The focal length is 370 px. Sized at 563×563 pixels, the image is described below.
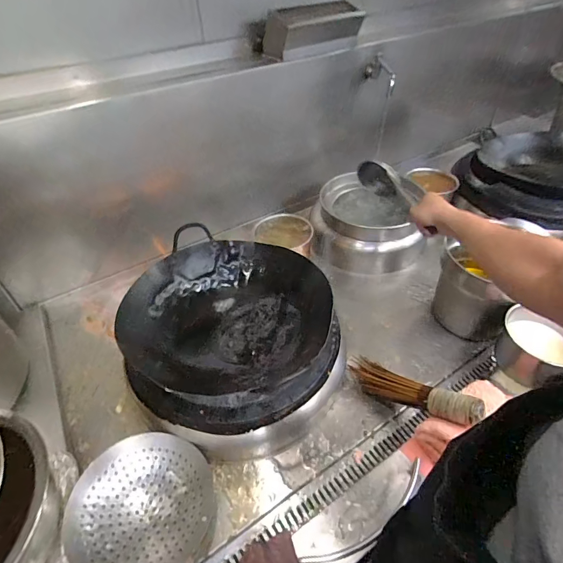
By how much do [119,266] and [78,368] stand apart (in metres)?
0.323

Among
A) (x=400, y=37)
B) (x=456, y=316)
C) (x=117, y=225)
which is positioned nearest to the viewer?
(x=456, y=316)

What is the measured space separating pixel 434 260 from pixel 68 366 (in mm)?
993

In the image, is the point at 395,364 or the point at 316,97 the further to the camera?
the point at 316,97

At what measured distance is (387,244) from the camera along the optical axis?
101.4 centimetres

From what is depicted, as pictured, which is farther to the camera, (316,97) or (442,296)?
(316,97)

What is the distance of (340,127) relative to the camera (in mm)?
1348

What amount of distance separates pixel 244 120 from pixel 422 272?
0.681 metres

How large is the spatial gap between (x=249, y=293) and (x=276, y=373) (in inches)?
9.90

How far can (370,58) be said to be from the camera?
108.5cm

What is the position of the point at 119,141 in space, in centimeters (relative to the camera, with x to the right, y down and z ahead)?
(-40.1, -34.7, 91.2)

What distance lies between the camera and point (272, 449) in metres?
0.716

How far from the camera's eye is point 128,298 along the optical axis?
77.8cm

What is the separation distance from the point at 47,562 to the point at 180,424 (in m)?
0.257

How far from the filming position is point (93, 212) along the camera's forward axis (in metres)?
0.975

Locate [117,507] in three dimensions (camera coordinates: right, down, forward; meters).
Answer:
(-0.278, 0.383, 0.633)

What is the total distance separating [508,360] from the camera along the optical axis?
73.9cm

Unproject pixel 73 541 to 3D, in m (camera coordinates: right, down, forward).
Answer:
(-0.318, 0.397, 0.571)

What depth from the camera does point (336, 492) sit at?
675mm

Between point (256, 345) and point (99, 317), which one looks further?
point (99, 317)

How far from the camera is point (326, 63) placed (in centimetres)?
104.4

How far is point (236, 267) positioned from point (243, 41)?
0.612 meters

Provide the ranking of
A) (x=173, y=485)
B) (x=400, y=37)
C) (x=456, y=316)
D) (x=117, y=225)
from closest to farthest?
(x=173, y=485) < (x=456, y=316) < (x=117, y=225) < (x=400, y=37)
